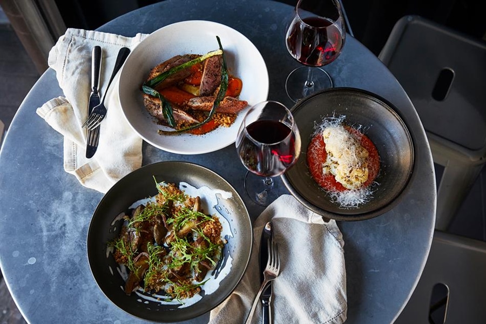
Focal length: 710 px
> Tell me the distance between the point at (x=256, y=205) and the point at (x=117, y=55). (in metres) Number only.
0.38
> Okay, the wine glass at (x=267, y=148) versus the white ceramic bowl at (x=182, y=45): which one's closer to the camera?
wine glass
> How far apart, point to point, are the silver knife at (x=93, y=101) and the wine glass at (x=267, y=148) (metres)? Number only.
0.37
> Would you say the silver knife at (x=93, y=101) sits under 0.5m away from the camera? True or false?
False
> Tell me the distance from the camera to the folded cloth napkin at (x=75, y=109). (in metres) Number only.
1.26
